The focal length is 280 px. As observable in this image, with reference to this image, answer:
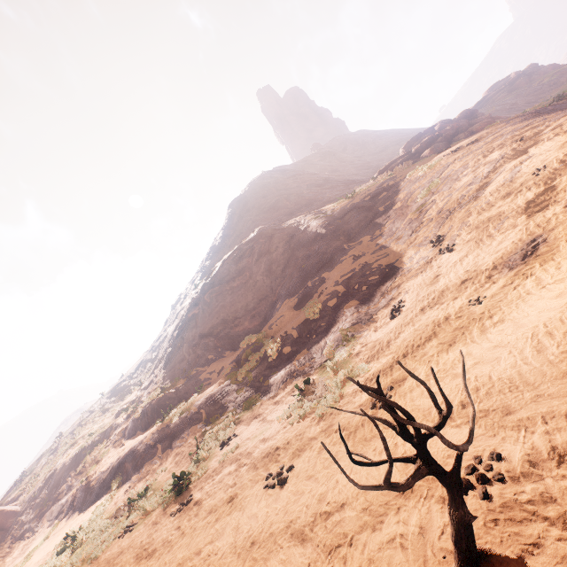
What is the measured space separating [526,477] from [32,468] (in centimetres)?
4889

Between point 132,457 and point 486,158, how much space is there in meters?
22.5

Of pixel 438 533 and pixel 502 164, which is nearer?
pixel 438 533

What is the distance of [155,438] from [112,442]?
27.1 ft

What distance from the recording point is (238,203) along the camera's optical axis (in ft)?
135

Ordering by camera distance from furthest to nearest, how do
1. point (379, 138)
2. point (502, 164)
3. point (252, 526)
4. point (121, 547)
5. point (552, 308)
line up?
point (379, 138), point (502, 164), point (121, 547), point (252, 526), point (552, 308)

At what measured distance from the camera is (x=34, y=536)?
1850 centimetres

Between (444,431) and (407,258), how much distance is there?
28.0ft

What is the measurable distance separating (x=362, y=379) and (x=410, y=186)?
12247mm

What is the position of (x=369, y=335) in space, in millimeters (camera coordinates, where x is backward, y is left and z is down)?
(-10047, -3061, 1837)

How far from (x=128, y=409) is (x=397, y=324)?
24.5 m

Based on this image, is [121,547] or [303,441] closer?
[303,441]

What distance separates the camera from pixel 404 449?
4.48 meters

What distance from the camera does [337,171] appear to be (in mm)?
50469

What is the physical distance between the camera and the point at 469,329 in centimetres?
610

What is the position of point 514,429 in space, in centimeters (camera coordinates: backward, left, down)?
(-354, -289, 182)

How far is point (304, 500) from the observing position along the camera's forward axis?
4.93 metres

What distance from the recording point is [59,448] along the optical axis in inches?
1228

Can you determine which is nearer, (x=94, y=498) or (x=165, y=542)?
(x=165, y=542)

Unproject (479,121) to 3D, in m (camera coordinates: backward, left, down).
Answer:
(-26.44, -18.30, -15.08)

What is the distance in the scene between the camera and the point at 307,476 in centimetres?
556

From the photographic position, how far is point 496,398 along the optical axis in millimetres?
4145

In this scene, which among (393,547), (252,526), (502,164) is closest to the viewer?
(393,547)
